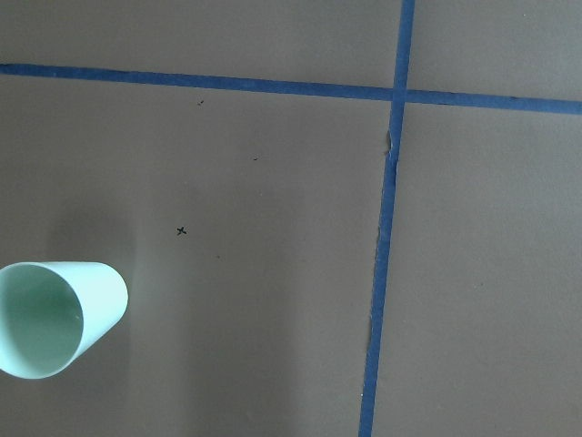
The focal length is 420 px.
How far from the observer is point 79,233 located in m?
0.351

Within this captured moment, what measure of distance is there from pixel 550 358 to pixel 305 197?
0.227 m

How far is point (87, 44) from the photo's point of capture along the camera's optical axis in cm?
34.9

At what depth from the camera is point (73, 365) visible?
1.158 feet

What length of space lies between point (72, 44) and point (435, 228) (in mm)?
333

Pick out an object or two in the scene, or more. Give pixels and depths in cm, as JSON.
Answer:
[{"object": "green cup", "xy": [55, 319], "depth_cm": 33.2}, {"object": "counter", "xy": [274, 274], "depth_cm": 33.9}]

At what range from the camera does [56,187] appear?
0.352 metres

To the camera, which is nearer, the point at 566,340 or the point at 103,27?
the point at 566,340

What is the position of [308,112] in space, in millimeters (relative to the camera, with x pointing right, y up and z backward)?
(13, 83, -335)

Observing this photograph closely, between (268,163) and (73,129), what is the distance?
0.167 metres

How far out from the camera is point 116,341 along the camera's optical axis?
0.349 m

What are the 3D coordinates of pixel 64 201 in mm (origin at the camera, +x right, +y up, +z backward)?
(-191, 13, -352)

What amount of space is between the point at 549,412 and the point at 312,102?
0.304 metres

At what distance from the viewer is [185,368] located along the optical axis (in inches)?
13.60

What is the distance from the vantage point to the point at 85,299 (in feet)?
0.890

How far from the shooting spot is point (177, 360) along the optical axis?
346mm

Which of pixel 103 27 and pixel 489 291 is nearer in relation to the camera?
pixel 489 291
